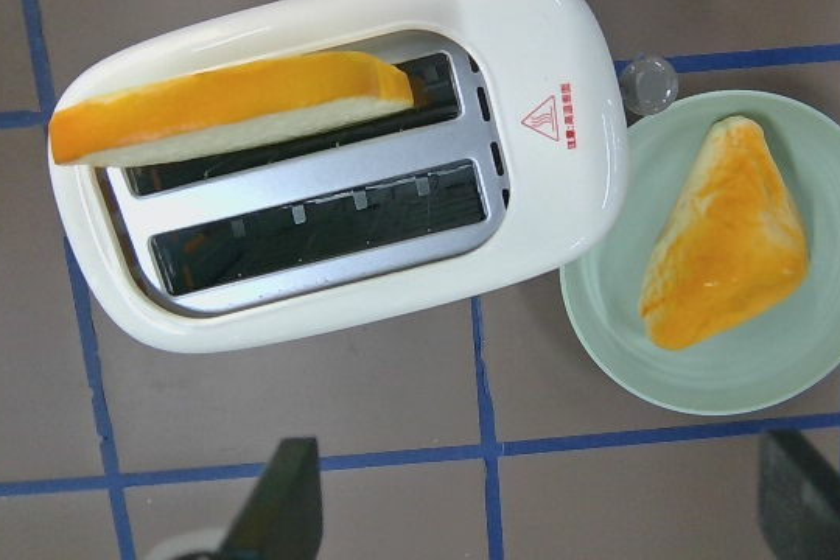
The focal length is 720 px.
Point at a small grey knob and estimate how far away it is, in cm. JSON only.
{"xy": [652, 81], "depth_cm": 29.6}
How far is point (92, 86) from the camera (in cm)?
26.9
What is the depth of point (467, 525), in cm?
48.4
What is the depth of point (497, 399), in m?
0.467
